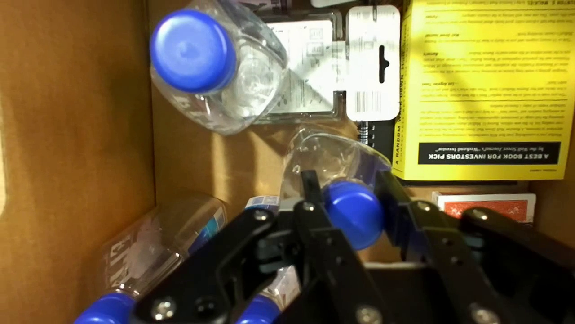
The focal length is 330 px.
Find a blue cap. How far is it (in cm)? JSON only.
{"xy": [192, 51], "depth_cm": 12.0}
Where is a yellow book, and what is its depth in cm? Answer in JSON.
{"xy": [484, 123], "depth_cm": 28.0}
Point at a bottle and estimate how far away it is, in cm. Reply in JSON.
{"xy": [218, 55], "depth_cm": 12.2}
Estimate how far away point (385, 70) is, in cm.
29.1
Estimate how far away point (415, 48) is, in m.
0.275
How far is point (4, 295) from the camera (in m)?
0.165
